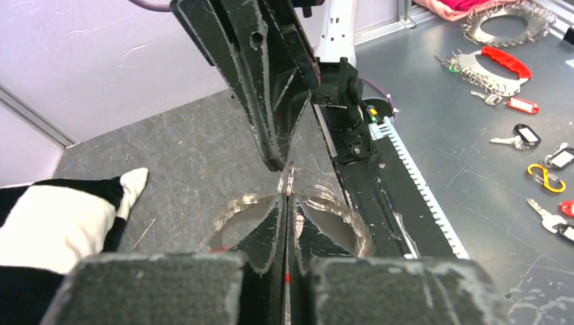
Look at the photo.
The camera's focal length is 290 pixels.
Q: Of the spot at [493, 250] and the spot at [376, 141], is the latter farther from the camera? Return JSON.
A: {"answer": true}
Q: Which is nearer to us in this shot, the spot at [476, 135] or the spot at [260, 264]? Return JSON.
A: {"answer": "spot at [260, 264]"}
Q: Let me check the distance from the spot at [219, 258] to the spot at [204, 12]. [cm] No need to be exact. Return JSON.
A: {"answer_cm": 19}
